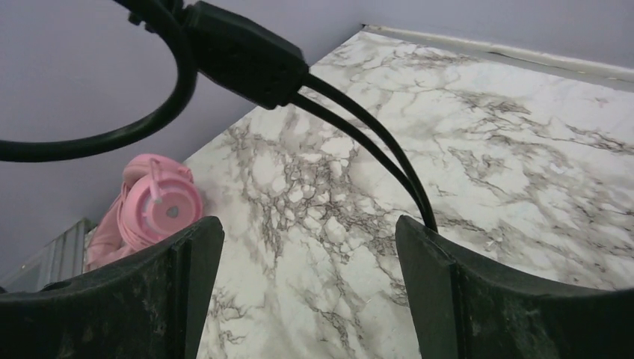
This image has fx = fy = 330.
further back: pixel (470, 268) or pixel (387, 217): pixel (387, 217)
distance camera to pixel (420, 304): 11 centimeters
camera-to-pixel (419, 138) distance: 43 centimeters
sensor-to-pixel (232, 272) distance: 41 centimeters
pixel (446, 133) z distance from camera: 42 centimeters
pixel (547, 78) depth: 41 centimeters
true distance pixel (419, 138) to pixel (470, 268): 37 centimeters
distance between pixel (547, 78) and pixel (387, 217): 28 centimeters
